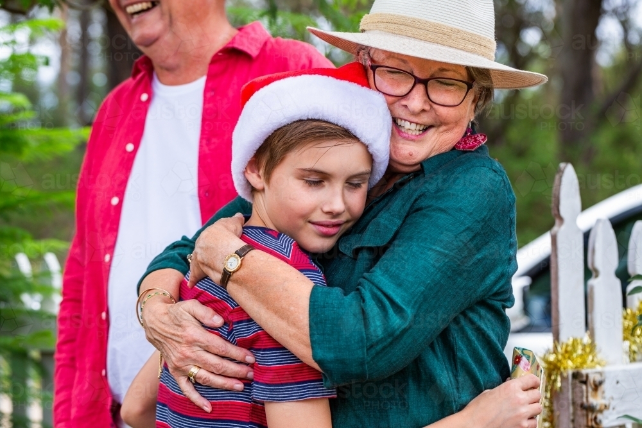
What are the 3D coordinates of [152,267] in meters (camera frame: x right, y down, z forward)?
(-0.52, 0.17, 2.14)

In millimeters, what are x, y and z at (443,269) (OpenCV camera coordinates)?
(279, 126, 1593)

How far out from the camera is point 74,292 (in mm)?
2812

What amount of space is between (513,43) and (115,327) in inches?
476

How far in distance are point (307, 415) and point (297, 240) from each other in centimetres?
46

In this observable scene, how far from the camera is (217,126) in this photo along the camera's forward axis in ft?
8.35

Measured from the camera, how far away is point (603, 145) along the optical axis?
9.83m

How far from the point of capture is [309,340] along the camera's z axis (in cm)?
156

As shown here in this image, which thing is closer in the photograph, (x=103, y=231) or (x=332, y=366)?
(x=332, y=366)

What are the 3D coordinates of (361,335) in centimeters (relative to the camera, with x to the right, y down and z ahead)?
(9, 27, 154)

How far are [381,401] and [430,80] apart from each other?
84cm

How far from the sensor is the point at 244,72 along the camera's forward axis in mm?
2613

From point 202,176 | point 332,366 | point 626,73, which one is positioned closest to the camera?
point 332,366

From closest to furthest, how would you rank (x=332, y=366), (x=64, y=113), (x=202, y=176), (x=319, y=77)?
1. (x=332, y=366)
2. (x=319, y=77)
3. (x=202, y=176)
4. (x=64, y=113)

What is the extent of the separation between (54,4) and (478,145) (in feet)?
6.41

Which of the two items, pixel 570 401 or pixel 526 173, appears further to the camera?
pixel 526 173

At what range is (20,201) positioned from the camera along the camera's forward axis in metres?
3.73

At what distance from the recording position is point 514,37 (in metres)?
13.2

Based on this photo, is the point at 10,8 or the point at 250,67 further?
the point at 10,8

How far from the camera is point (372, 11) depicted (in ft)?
6.66

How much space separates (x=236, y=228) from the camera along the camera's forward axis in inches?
72.4

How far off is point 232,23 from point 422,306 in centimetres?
338

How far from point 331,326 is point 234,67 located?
1391mm
